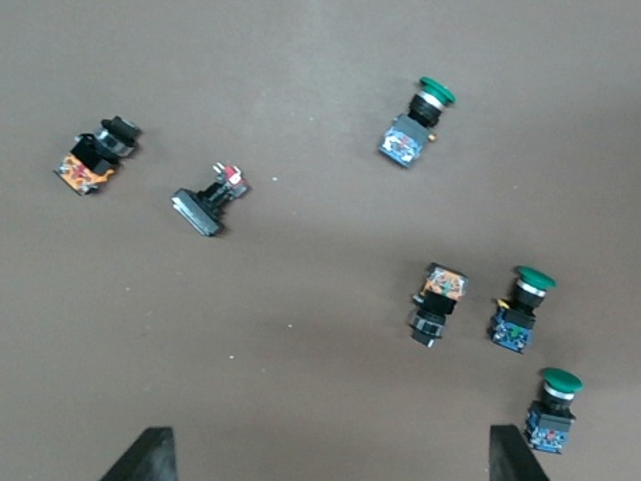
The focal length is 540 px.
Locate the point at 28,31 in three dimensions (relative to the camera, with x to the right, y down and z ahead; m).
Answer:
(-0.267, -0.192, 0.519)

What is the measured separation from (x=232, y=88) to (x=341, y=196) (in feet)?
0.469

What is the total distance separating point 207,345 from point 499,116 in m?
0.365

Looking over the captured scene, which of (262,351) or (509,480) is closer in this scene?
(509,480)

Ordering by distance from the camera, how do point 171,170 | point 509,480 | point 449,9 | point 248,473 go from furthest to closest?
point 248,473
point 171,170
point 449,9
point 509,480

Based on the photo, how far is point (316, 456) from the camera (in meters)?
0.560

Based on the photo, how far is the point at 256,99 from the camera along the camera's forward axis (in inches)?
20.22

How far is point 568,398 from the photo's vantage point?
1.665 feet

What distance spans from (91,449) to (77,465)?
0.023 meters

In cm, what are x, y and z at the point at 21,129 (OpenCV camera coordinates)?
(-28.1, -10.4, 53.2)

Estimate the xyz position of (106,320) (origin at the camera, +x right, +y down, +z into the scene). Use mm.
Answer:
(-212, 80, 553)

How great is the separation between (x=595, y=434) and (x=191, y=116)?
52.2 cm

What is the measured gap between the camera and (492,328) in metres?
0.516

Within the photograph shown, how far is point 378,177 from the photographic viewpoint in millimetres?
516

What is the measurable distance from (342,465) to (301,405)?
0.080 meters

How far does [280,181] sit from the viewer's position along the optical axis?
20.58 inches

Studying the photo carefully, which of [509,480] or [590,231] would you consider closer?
[509,480]

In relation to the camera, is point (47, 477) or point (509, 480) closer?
point (509, 480)

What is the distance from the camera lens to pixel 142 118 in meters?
0.523

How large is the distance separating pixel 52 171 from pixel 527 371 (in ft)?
1.669

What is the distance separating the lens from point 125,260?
1.782ft

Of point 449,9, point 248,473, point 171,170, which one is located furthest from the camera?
point 248,473

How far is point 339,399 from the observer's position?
55.0cm
